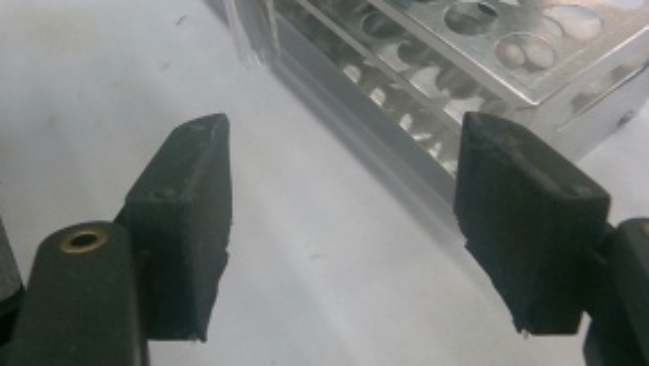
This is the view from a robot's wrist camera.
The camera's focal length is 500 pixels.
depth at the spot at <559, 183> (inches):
3.1
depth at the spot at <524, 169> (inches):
3.3
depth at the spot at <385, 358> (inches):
7.1
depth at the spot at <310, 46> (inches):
10.8
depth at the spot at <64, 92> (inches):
10.6
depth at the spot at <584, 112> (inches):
7.1
